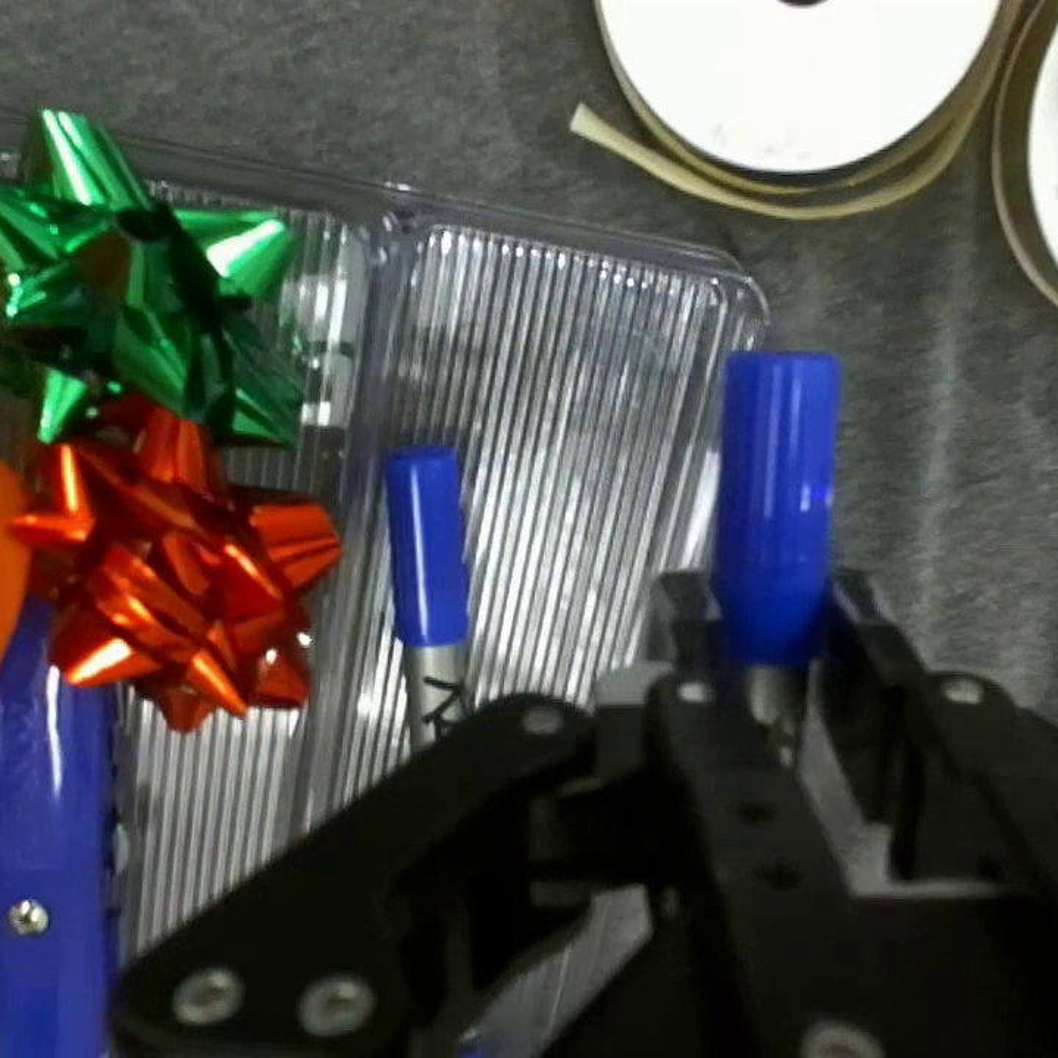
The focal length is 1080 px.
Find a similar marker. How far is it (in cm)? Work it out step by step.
Location: (428, 545)
Endpoints: (392, 598), (470, 593)
Apparent span = sqrt((470 - 392)^2 + (598 - 593)^2) = 78 px
Real span ≈ 1.8 cm
Depth = focal length * real span / apparent span = 1080 * 1.8 / 78 = 24.9 cm
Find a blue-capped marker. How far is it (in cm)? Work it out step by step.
Location: (778, 507)
Endpoints: (714, 549), (829, 557)
Apparent span = sqrt((829 - 714)^2 + (557 - 549)^2) = 115 px
Real span ≈ 1.7 cm
Depth = focal length * real span / apparent span = 1080 * 1.7 / 115 = 16.0 cm
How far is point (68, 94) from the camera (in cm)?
22.8
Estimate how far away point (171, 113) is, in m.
0.229
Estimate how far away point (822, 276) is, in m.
0.241
